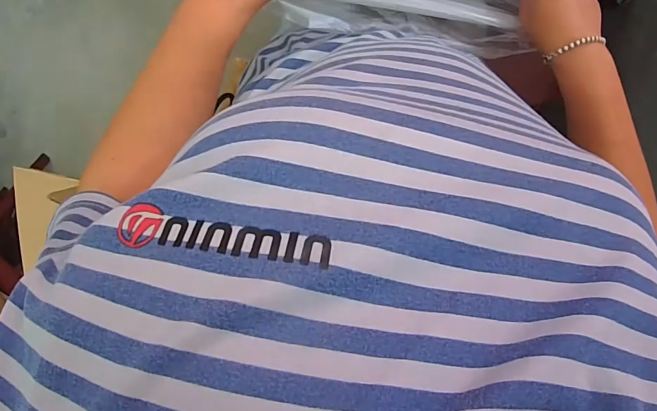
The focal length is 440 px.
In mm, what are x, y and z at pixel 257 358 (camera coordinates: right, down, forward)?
(-21, 47, 127)

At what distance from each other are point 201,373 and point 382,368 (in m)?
0.056

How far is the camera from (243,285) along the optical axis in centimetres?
13.4

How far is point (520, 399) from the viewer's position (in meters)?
0.120

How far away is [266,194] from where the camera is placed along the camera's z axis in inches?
6.25

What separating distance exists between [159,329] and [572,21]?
0.367 m

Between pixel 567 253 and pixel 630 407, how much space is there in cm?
7.4

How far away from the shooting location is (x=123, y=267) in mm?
140

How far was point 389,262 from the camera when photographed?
0.150m

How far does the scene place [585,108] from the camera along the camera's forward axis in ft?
1.004

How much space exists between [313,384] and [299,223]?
5.7cm

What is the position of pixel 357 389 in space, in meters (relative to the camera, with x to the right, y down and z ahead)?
(0.009, 0.057, 0.126)

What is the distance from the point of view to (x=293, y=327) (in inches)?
5.36

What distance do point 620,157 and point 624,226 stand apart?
6.77 inches

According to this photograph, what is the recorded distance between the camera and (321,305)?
14.1cm

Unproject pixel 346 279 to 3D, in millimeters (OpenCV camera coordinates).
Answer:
(6, 25, 145)

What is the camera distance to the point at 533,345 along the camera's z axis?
0.135 metres

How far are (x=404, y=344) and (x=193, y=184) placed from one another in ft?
0.311
